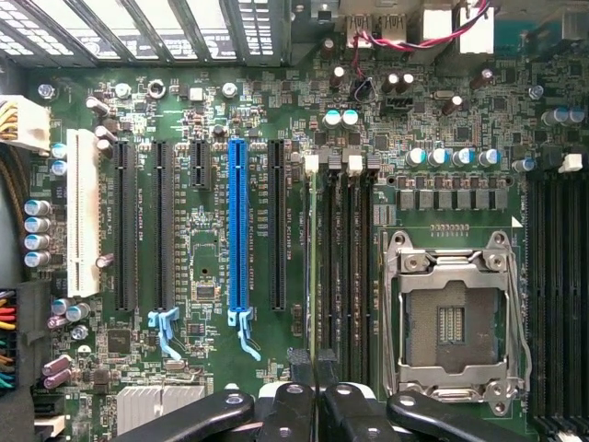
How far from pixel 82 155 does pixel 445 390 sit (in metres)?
0.231

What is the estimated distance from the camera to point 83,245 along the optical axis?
18.5 centimetres

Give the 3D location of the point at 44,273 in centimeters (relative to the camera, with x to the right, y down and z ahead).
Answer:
(-13.6, 2.7, 19.6)

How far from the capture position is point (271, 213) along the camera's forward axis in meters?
0.194

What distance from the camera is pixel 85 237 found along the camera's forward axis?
0.612 ft

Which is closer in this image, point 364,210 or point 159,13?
point 159,13

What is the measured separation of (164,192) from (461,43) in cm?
16.6

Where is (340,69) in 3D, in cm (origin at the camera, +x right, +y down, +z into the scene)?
(2.4, -8.1, 18.8)

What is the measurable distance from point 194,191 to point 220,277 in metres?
0.050

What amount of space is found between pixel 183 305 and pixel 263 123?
4.30 inches

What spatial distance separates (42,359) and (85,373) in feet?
0.073

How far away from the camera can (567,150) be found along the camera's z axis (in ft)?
0.665

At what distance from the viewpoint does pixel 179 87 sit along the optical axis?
0.199 m

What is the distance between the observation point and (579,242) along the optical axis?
20.0 centimetres

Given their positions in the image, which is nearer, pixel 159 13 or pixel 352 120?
pixel 159 13

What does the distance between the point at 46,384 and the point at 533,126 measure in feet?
0.977

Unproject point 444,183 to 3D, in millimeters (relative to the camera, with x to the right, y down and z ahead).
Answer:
(84, -23, 201)

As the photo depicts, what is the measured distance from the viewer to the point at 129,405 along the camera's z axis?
0.616 ft

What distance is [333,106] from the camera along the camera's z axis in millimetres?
201

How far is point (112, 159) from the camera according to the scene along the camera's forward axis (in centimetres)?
19.7

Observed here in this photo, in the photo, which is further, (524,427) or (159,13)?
(524,427)
